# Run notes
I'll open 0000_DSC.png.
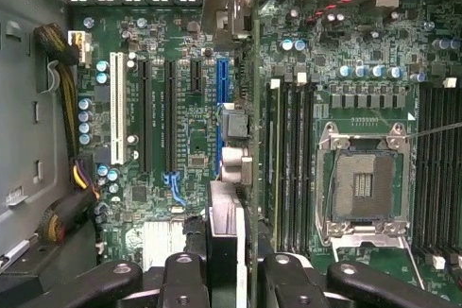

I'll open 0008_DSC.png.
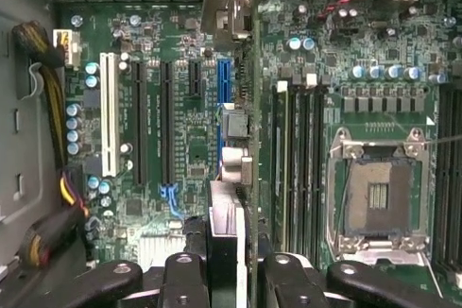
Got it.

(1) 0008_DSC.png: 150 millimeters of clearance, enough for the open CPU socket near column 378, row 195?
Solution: yes
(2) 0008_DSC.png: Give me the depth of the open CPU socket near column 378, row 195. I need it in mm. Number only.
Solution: 277
